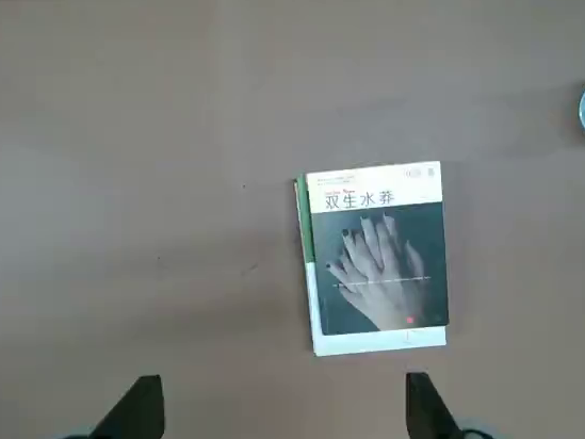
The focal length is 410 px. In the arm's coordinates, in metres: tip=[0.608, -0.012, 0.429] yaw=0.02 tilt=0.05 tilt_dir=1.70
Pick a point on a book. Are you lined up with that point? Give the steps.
Book: at (371, 221)
Where the gripper would land: (306, 252)
Gap right in the image ≈ 0.082 m
Gap up in the image ≈ 0.040 m
Image right, in the arm's axes = (cos(yaw), sin(yaw)) = (cos(0.02), sin(0.02)) = (1.000, 0.020)
Image up, in the arm's axes = (-sin(yaw), cos(yaw)) = (-0.020, 1.000)
Move = gap right × image right + gap up × image up = 0.082 × (1.000, 0.020) + 0.040 × (-0.020, 1.000) = (0.081, 0.042) m
Target = tip + move = (0.608, -0.012) + (0.081, 0.042) = (0.689, 0.030) m
Distance to move = √(0.081² + 0.042²) = 0.091 m
Lined up (within 0.02 m)? 0.091 ≥ 0.02, so no
